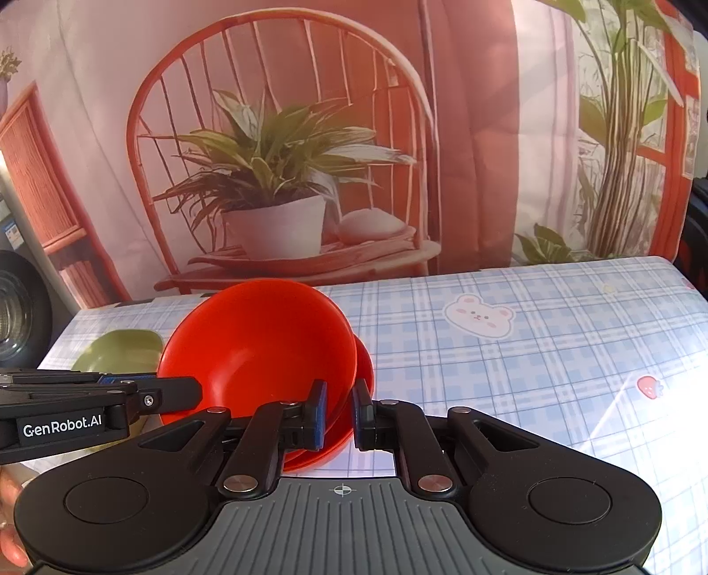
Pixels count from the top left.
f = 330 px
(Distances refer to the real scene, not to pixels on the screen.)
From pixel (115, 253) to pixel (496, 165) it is 60.6 cm.
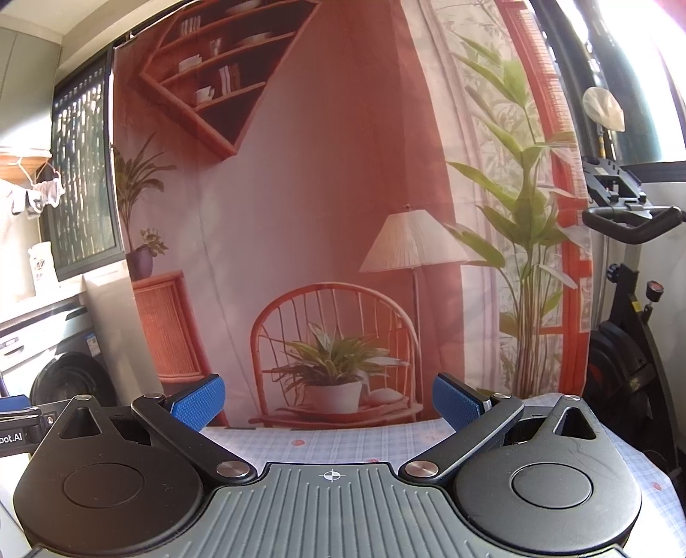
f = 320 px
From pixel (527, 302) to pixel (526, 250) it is 12.7 cm.
